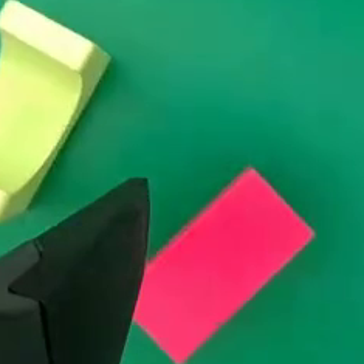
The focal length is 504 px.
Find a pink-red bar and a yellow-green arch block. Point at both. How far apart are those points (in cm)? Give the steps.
Pink-red bar: pixel (222, 263), depth ≈ 15.3 cm
Yellow-green arch block: pixel (13, 112), depth ≈ 15.7 cm
Gap across the image ≈ 8.0 cm
Depth gap = 15.7 − 15.3 = 0.4 cm
Straight-line distance = √(gap across the image² + depth gap²) = √(8.0² + 0.4²) = 8.0 cm
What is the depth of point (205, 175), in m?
0.17
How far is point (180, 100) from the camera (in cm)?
17.1
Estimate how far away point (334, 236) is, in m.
0.17
